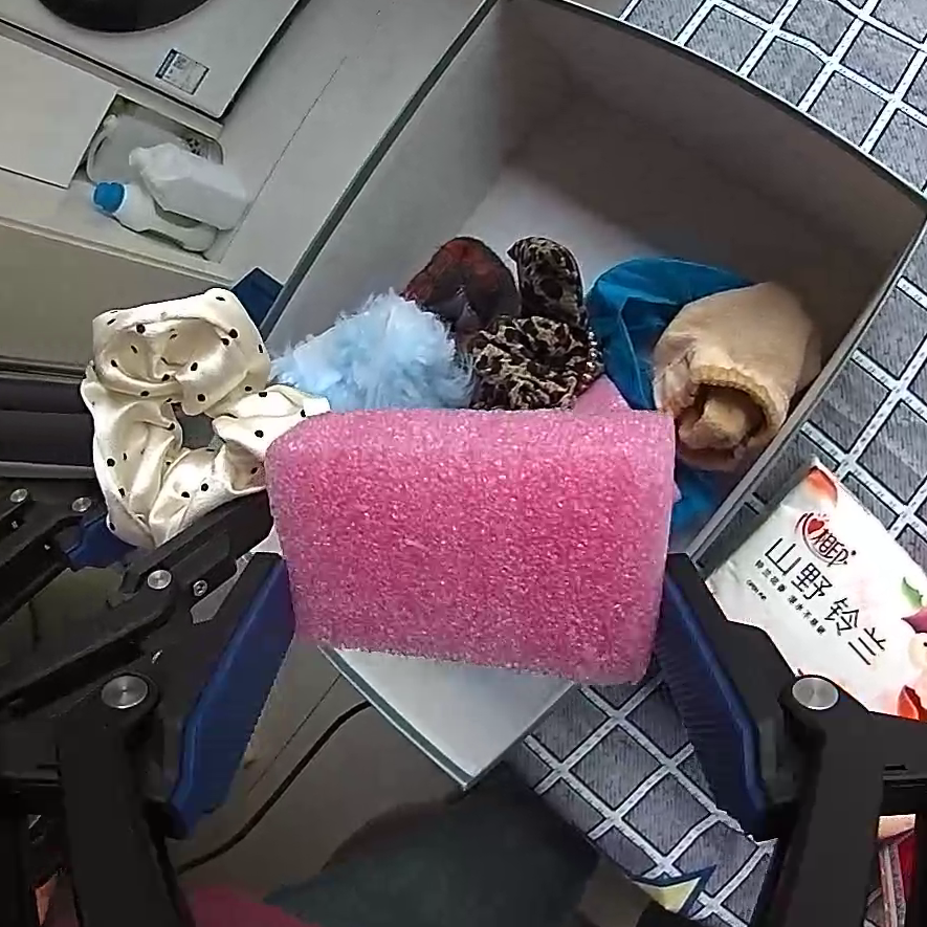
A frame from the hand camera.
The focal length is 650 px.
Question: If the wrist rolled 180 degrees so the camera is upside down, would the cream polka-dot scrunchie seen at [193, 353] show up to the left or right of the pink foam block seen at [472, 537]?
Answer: right

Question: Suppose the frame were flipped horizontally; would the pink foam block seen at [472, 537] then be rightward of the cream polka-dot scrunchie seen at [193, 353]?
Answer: no

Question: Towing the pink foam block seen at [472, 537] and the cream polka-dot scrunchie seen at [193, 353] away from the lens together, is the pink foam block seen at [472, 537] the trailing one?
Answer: yes

